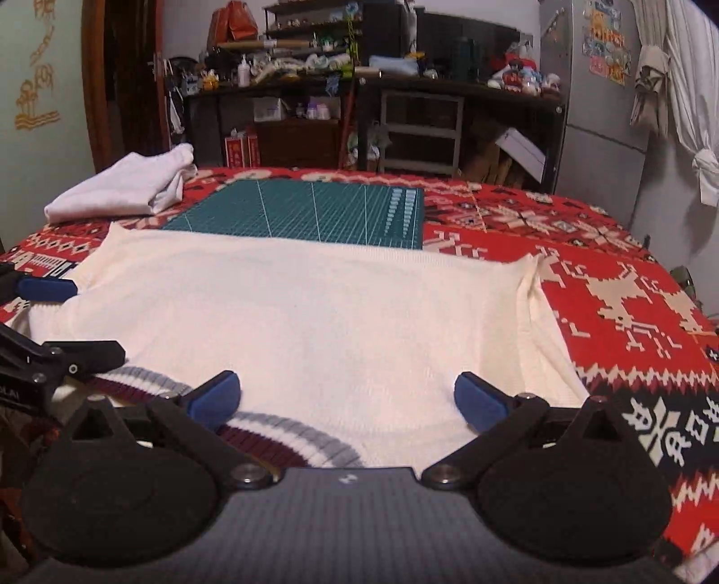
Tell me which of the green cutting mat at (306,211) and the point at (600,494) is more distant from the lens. The green cutting mat at (306,211)
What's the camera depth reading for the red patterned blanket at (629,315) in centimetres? ~21.0 centimeters
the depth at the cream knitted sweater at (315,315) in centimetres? ~20.0 centimeters
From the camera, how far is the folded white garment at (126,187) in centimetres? ~41.3 centimeters
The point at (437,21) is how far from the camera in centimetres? ~133.4 centimeters
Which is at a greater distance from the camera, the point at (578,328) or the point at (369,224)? The point at (369,224)
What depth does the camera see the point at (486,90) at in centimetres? ~119.4 centimeters
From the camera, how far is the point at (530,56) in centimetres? ~132.1 centimeters
